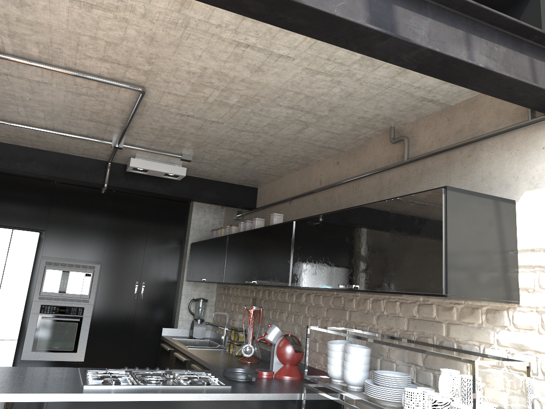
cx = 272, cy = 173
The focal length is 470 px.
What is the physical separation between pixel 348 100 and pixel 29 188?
389 cm

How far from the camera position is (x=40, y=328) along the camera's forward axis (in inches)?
186

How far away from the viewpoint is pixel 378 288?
2089 millimetres

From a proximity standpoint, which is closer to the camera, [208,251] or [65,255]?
[208,251]

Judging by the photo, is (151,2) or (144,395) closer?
(151,2)

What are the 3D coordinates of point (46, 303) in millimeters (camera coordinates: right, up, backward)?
(-2305, -1317, -4794)

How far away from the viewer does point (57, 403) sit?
2212 millimetres

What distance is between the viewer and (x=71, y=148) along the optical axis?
3.89 metres

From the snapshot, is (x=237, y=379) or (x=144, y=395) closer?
(x=144, y=395)

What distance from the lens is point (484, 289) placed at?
1.81 metres

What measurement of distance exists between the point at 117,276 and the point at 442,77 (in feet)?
14.4

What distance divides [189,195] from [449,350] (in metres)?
2.87

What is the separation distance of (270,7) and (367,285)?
1.36 metres

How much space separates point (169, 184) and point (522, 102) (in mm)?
3236

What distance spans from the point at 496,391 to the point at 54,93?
267 centimetres

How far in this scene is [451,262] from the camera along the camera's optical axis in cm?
177

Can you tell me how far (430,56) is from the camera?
60.1 inches

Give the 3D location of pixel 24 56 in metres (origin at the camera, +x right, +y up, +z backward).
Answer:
(-1.20, 0.57, -2.28)

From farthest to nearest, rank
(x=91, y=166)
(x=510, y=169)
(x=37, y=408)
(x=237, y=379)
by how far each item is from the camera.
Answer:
1. (x=37, y=408)
2. (x=91, y=166)
3. (x=237, y=379)
4. (x=510, y=169)

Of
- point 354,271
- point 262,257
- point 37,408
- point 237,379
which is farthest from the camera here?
point 37,408

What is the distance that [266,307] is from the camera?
4.08 m

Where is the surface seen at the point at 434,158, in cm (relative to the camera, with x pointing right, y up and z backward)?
(85, 8, -247)

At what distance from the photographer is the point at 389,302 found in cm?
259
